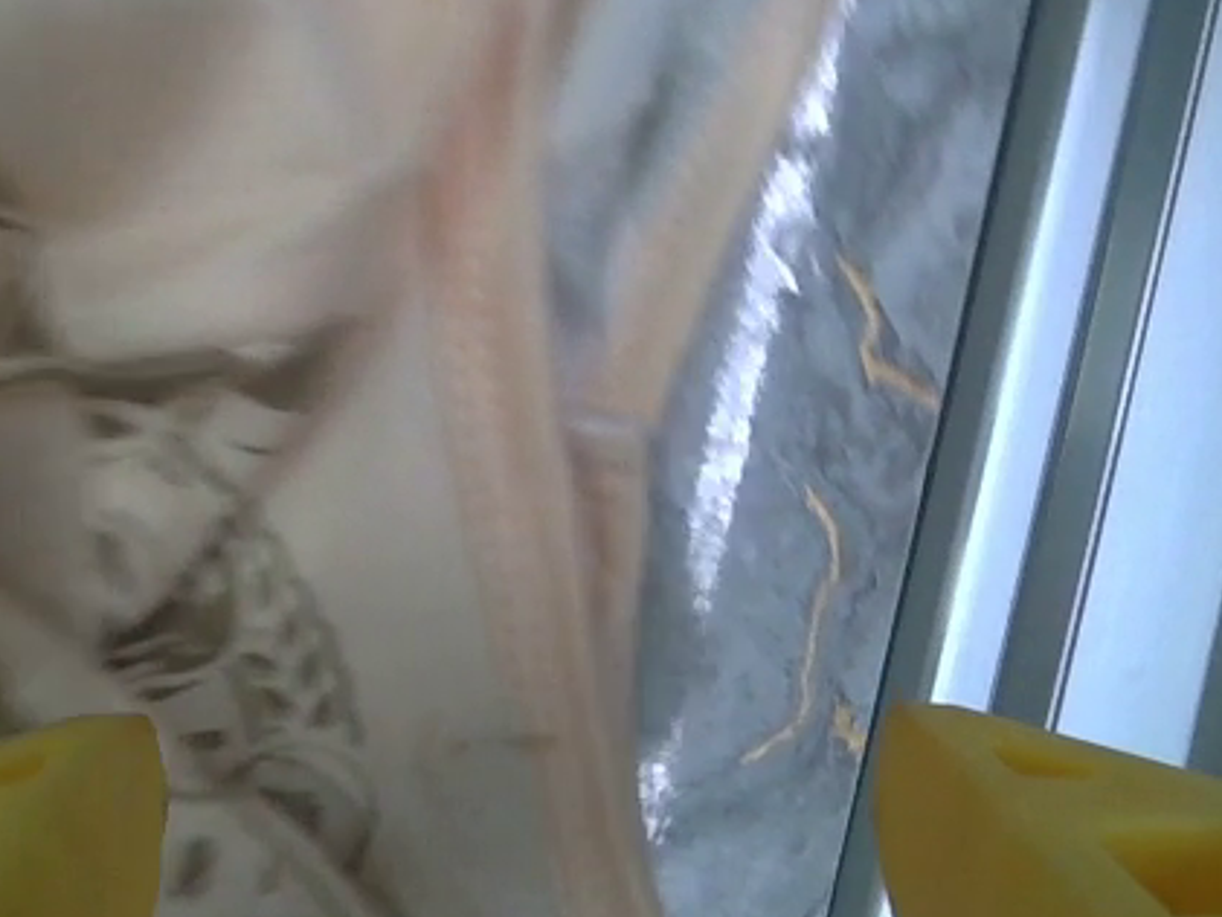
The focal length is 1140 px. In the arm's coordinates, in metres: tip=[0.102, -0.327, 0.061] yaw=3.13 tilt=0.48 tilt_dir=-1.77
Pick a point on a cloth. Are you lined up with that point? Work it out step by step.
Cloth: pixel (146, 216)
Going straight down, the gripper lands at: (485, 667)
Gap right in the image ≈ -0.034 m
Gap up in the image ≈ 0.049 m
Image right, in the arm's axes = (cos(yaw), sin(yaw)) = (cos(3.13), sin(3.13)) = (-1.000, 0.012)
Image up, in the arm's axes = (-sin(yaw), cos(yaw)) = (-0.012, -1.000)
Move = gap right × image right + gap up × image up = -0.034 × (-1.000, 0.012) + 0.049 × (-0.012, -1.000) = (0.033, -0.049) m
Target = tip + move = (0.102, -0.327) + (0.033, -0.049) = (0.135, -0.376) m
Distance to move = √(0.033² + (-0.049)²) = 0.059 m
Lined up (within 0.02 m)? 0.059 ≥ 0.02, so no
